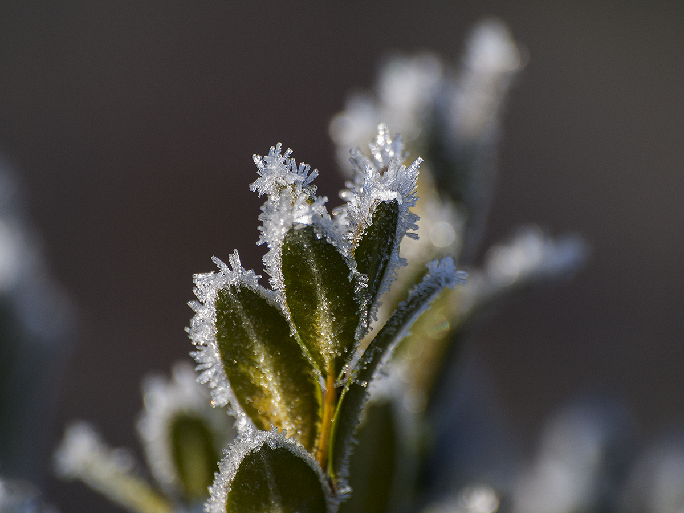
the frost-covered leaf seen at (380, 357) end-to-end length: 2.0cm.
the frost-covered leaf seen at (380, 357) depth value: 7.7cm.
